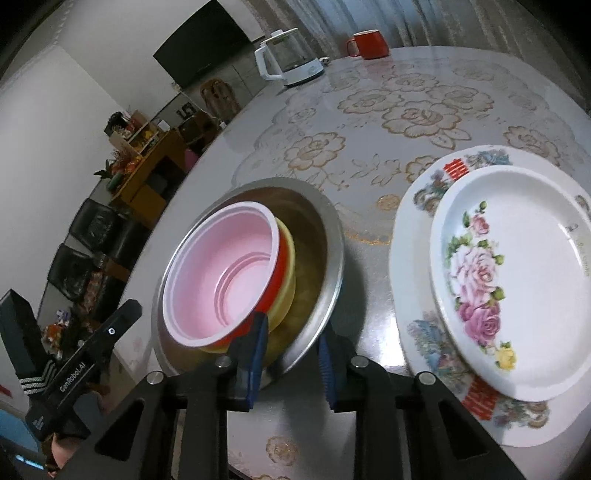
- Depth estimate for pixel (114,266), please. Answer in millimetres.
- Approximately 1796 millimetres.
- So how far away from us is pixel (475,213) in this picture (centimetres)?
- Approximately 11.6 centimetres.
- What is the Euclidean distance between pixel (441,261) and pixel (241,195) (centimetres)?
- Approximately 16.6 centimetres.
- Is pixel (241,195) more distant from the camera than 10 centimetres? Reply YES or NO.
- YES.
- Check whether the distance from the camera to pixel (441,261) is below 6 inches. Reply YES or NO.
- YES.
